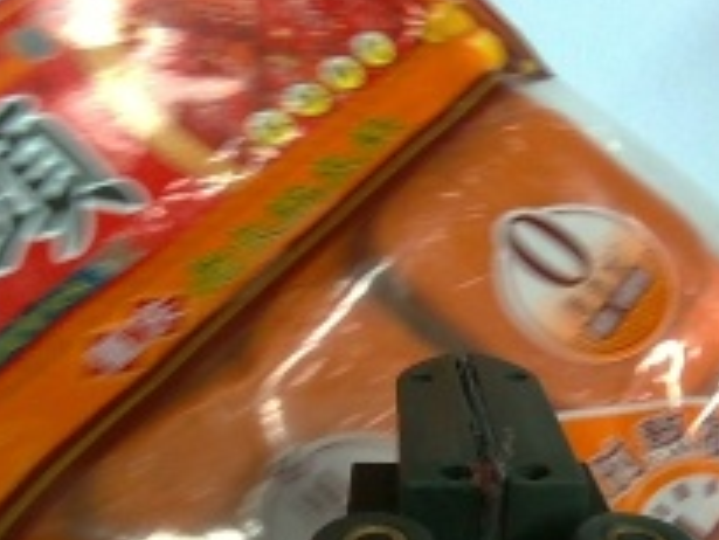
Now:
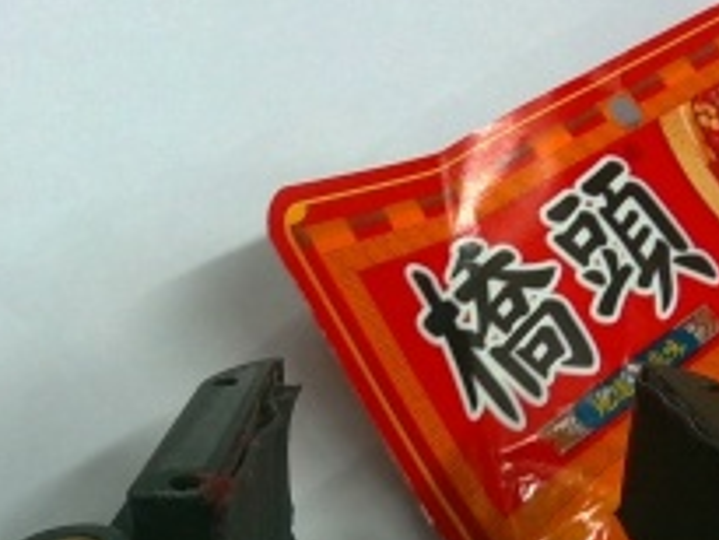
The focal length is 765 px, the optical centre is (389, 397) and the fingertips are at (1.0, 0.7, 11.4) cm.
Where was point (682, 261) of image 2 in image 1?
[95, 194]
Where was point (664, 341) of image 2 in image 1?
[67, 284]
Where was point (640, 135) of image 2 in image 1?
[54, 64]
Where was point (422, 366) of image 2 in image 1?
out of view
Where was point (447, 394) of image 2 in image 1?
out of view
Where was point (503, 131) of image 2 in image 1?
out of view
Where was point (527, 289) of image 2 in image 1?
out of view
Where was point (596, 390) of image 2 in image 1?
out of view
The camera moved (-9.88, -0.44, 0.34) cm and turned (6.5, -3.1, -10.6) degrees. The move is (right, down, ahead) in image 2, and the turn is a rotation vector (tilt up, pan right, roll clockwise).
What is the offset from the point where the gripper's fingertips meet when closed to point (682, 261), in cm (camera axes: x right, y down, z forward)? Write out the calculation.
Same point in image 1: (95, 194)
Lens distortion: small
Without the rotation = (95, 194) rotated by (-6.5, 3.1, 10.6) degrees = (181, 243)
Parallax in x = 181 - 682 = -501 px
Pixels from centre = 181 - 389 = -208 px
Depth = (focal length · move right - pixels from centre · move ahead) / parallax = (765 · (-9.88) - (-208) · 0.34) / (-501) = (-7558.2 - (-70.72)) / (-501) = -7487.48 / (-501) = 14.9 cm
Right of the camera = (x - centre x) · depth / focal length = (682 - 389) · 14.9 / 765 = 5.7 cm
Down from the camera = (y - centre y) · depth / focal length = (261 - 397) · 14.9 / 765 = -2.6 cm
From the fingertips = (right, down, depth) - fingertips = (5.7, -2.6, 14.9) - (1.0, 0.7, 11.4) = (4.7, -3.3, 3.5) cm
Would the fingertips close on that exact spot? no
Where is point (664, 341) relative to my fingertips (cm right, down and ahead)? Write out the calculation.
Same point in image 1: (67, 284)
Lens distortion: small
Without the rotation = (67, 284) rotated by (-6.5, 3.1, 10.6) degrees = (136, 321)
Parallax in x = 136 - 664 = -528 px
Pixels from centre = 136 - 389 = -253 px
Depth = (focal length · move right - pixels from centre · move ahead) / parallax = (765 · (-9.88) - (-253) · 0.34) / (-528) = (-7558.2 - (-86.02)) / (-528) = -7472.18 / (-528) = 14.2 cm
Right of the camera = (x - centre x) · depth / focal length = (664 - 389) · 14.2 / 765 = 5.1 cm
Down from the camera = (y - centre y) · depth / focal length = (341 - 397) · 14.2 / 765 = -1.0 cm
From the fingertips = (right, down, depth) - fingertips = (5.1, -1.0, 14.2) - (1.0, 0.7, 11.4) = (4.1, -1.7, 2.8) cm
Would the fingertips close on that exact spot? no
